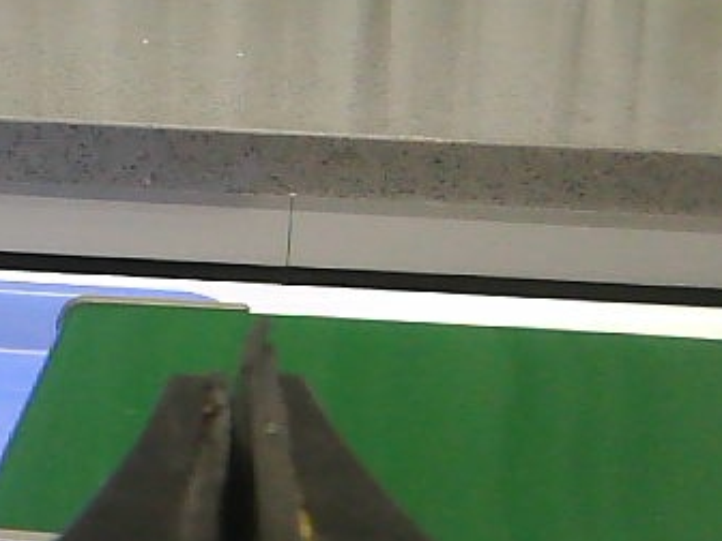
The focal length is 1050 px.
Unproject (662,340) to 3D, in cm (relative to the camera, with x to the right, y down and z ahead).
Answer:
(12.3, 2.8, 45.8)

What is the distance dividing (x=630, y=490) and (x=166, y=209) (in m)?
0.344

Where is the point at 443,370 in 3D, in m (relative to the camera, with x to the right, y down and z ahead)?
(0.031, 0.038, 0.418)

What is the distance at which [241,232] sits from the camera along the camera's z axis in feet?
2.063

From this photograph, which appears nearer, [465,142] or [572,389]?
[572,389]

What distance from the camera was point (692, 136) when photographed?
2.099ft

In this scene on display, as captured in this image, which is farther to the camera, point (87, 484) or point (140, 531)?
point (87, 484)

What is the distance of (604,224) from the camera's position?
2.082 feet

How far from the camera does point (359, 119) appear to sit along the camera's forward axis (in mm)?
629

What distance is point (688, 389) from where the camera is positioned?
42.4cm

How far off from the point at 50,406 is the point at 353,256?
11.75 inches

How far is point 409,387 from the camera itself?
15.95 inches

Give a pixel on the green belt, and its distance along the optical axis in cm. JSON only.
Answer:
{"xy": [581, 445], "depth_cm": 38.1}

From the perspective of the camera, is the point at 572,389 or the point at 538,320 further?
the point at 538,320

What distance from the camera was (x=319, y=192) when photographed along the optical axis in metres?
0.616

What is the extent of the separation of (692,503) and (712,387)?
0.271 feet

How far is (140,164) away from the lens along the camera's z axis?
1.967ft

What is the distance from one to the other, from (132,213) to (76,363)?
0.235 m
